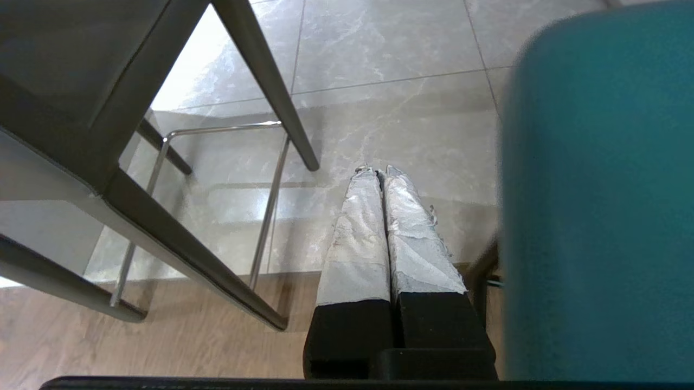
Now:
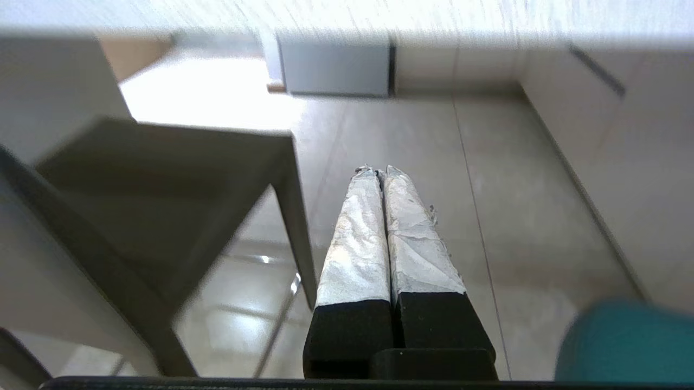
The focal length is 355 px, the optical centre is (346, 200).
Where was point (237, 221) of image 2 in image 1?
[166, 47]
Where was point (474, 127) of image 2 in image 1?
out of view
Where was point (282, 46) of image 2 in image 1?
out of view
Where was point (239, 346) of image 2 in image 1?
[245, 216]
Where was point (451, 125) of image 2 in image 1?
out of view
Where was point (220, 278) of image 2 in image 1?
[212, 160]
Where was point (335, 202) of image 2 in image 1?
[316, 59]
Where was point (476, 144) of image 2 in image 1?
out of view
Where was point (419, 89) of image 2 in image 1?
out of view
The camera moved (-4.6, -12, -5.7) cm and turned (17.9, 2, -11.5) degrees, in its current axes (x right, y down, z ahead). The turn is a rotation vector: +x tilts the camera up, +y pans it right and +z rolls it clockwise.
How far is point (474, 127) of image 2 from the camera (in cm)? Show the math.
In image 1: out of view, so can't triangulate
Depth by eye ≈ 183.6 cm
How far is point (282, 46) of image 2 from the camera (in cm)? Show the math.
In image 1: out of view, so can't triangulate
Depth by eye ≈ 199.3 cm
